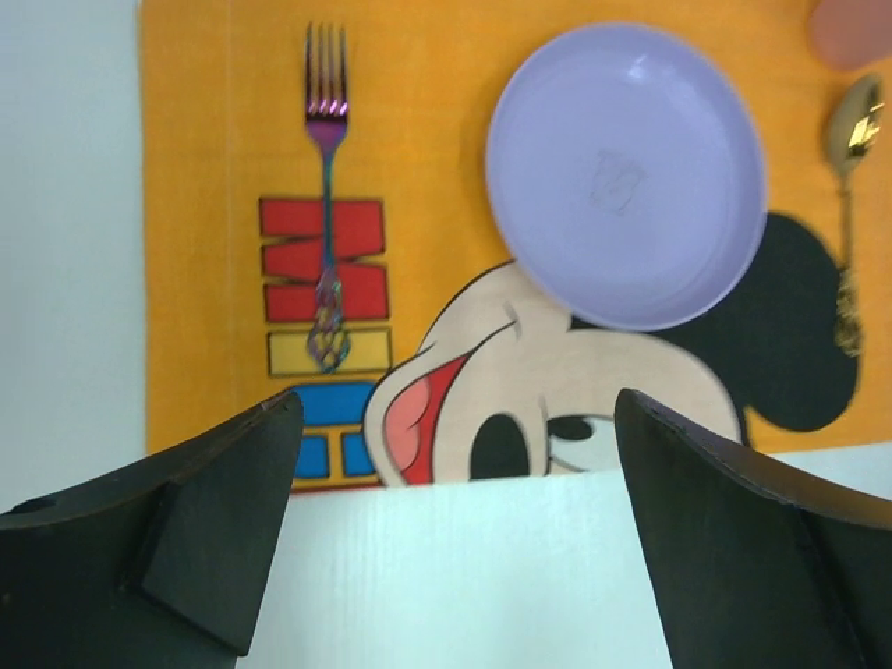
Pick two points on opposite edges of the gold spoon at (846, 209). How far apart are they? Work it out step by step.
Real size ~ 19.0 cm
Opposite edges: (835, 340), (857, 81)
Size in pixels = sqrt((857 - 835)**2 + (340 - 81)**2) = 260 px
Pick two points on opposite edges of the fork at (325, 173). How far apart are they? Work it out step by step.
Real size ~ 21.3 cm
Opposite edges: (325, 29), (327, 372)
Size in pixels = sqrt((327 - 325)**2 + (372 - 29)**2) = 343 px
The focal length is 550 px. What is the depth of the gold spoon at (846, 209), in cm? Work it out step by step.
Distance from the camera = focal length * real size / size in pixels = 550 * 19.0 / 260 = 40.2 cm
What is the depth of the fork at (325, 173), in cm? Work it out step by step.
Distance from the camera = focal length * real size / size in pixels = 550 * 21.3 / 343 = 34.2 cm
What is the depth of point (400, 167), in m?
0.34
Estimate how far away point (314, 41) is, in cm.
33.4
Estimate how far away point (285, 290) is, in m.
0.33
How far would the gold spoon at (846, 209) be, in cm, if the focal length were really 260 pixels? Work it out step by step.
Distance from the camera = focal length * real size / size in pixels = 260 * 19.0 / 260 = 19.0 cm
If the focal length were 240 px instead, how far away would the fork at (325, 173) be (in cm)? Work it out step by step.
Distance from the camera = focal length * real size / size in pixels = 240 * 21.3 / 343 = 14.9 cm
